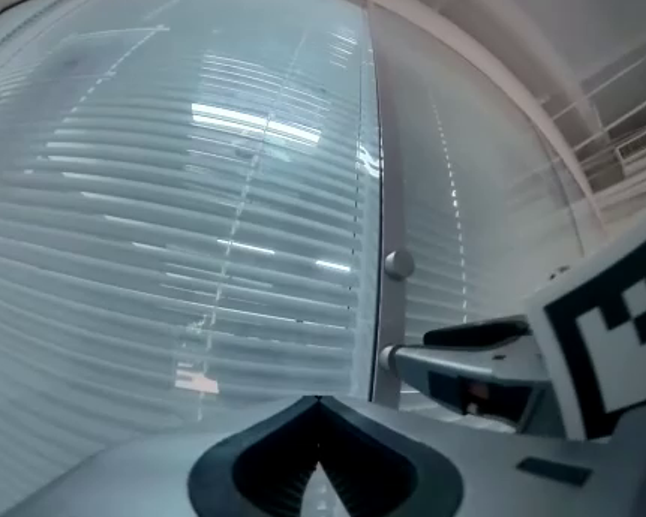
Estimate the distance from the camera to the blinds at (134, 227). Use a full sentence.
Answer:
The blinds at (134, 227) have a depth from the camera of 187 millimetres.
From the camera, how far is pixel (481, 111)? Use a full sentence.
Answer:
The camera is separated from pixel (481, 111) by 610 millimetres.
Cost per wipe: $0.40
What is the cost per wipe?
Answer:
$0.40 per wipe
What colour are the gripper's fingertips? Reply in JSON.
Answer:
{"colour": "black"}
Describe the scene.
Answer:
A wide-angle wrist camera looks up at glass panels with horizontal slatted blinds, and bright lights reflect off the glass. A grey vertical frame with a handle runs between the panels. A dark-tipped gripper is at the bottom, and part of a black and white marker shows at the right.
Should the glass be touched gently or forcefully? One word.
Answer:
Gently
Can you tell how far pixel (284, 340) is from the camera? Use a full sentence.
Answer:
Looking through the camera, pixel (284, 340) is about 206 millimetres away.
